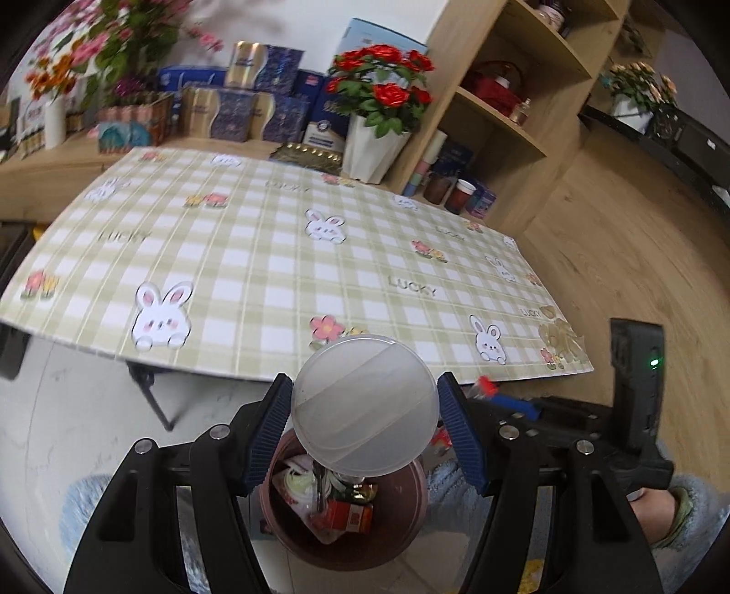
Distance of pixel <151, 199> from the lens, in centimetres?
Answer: 36.1 cm
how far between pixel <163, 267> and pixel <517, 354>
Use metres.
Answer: 0.578 m
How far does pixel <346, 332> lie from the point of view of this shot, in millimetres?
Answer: 342 mm
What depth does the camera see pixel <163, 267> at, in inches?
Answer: 11.5 in
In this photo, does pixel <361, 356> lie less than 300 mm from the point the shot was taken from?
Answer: yes
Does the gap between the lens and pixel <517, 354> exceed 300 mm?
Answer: yes
